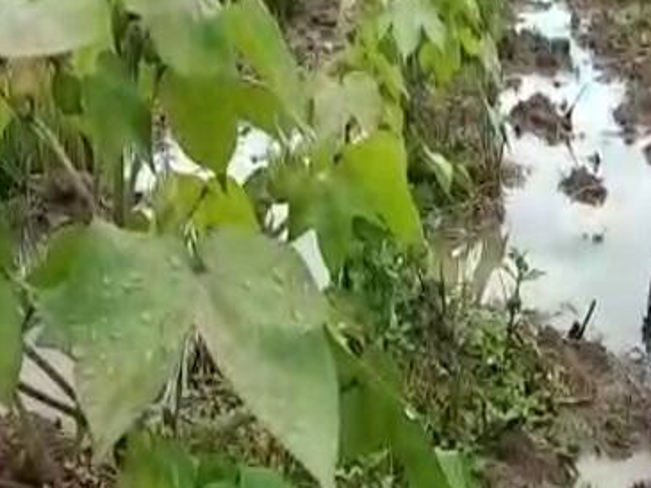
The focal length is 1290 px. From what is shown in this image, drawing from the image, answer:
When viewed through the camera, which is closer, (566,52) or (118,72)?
(118,72)

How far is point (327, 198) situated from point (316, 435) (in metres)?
0.69

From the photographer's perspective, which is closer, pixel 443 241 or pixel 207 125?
pixel 207 125

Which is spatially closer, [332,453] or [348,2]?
[332,453]

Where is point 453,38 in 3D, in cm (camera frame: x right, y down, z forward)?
(40, -64, 402)

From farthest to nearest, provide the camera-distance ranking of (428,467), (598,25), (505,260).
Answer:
1. (598,25)
2. (505,260)
3. (428,467)

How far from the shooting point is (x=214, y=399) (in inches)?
98.7

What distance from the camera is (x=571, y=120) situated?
5295 mm

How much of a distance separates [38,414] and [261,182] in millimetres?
1051

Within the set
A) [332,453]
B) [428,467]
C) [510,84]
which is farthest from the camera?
[510,84]

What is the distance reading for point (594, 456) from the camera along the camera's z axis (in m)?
2.35

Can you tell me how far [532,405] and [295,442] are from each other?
1683mm

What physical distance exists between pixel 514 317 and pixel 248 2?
5.54ft

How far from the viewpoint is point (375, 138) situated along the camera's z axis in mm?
1493

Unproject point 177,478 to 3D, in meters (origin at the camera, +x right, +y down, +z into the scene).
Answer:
(-0.12, 0.20, 1.10)

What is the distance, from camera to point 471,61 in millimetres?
4965

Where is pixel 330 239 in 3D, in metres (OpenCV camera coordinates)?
(0.01, -0.01, 1.50)

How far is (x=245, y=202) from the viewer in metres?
1.33

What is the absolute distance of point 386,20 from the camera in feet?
10.1

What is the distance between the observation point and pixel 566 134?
16.6 feet

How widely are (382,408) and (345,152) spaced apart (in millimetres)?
431

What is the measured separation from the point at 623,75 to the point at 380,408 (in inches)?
220

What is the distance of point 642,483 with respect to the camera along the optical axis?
2196 millimetres
